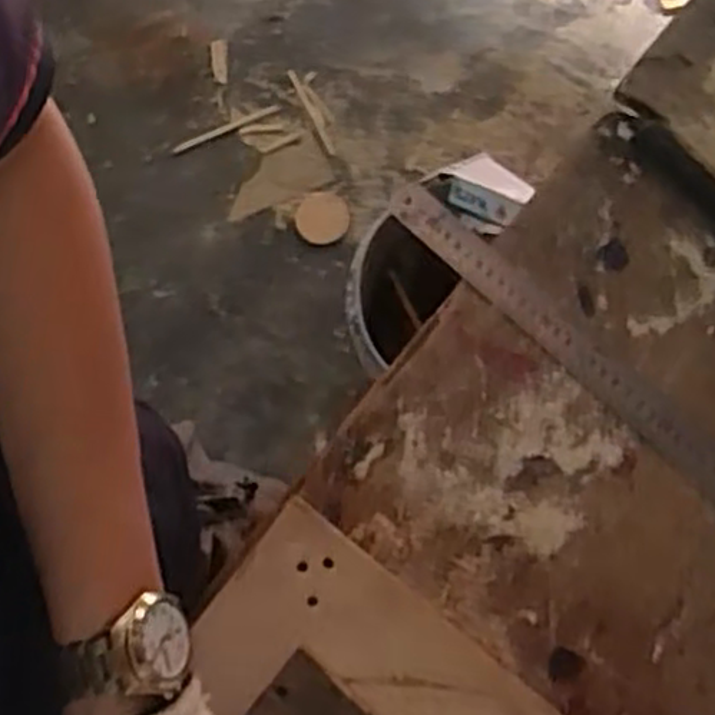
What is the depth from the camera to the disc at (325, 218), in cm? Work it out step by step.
Edges: (292, 218), (351, 218)
Actual size parallel to the image plane ≈ 9.5 cm
Size in the image = 351 − 292 = 59 px
Focal length ≈ 970 px
Distance = focal length × actual size ÷ size in the image = 970 × 9.5 ÷ 59 = 156.2 cm
